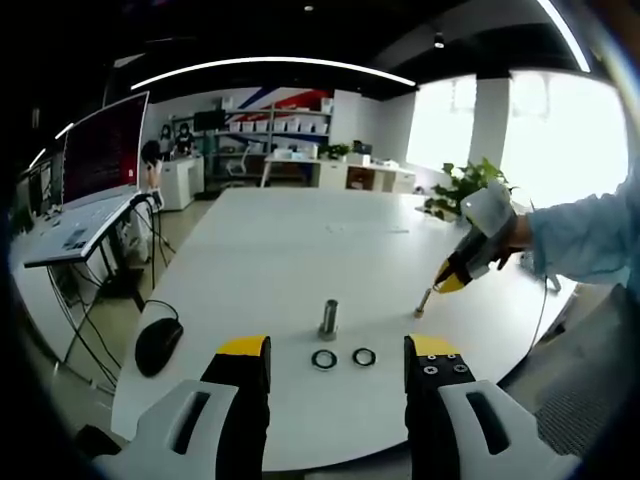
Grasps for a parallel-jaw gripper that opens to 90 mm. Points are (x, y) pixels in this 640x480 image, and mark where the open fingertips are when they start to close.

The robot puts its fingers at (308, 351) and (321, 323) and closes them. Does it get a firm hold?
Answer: No

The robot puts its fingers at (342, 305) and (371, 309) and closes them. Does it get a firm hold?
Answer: No

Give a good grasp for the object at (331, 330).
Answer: [[314, 314], [344, 322]]

